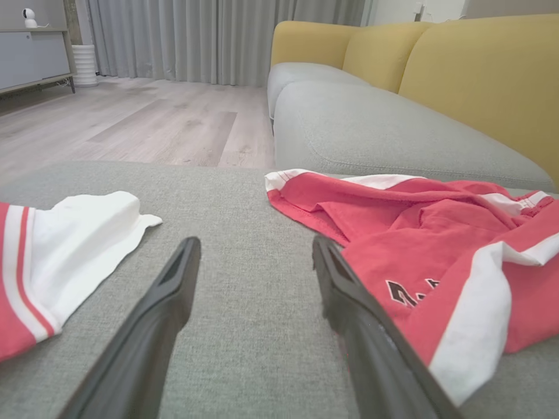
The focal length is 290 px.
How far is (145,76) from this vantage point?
10.925ft

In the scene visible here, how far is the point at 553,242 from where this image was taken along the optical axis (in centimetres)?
20.2

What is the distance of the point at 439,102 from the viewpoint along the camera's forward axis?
1.16 m

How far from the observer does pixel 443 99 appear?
1141 mm

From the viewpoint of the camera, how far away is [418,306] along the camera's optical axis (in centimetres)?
16.5

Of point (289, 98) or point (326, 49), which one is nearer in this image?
point (289, 98)

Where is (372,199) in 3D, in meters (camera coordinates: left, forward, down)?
(-0.089, 0.281, -0.009)

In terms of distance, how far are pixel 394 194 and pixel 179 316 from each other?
0.796 ft

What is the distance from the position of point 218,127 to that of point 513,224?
179.5 cm

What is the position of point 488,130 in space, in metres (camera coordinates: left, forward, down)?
(-0.624, 0.895, -0.235)

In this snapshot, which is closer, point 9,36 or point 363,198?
point 363,198

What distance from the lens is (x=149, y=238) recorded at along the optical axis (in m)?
0.23

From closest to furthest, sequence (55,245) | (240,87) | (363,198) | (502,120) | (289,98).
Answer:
1. (55,245)
2. (363,198)
3. (502,120)
4. (289,98)
5. (240,87)

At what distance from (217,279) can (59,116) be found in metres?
2.18

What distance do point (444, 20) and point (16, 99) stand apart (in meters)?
2.99

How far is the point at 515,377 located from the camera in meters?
0.16

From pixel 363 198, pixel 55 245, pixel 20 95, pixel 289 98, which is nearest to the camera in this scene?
pixel 55 245

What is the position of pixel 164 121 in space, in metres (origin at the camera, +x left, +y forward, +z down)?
(0.759, 1.843, -0.580)

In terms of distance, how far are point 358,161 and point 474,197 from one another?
12.92 inches

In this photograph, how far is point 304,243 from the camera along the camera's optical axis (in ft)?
0.80

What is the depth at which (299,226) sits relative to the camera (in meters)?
0.26

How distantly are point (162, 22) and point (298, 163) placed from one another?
338.0 centimetres

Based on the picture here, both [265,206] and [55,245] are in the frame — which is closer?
[55,245]
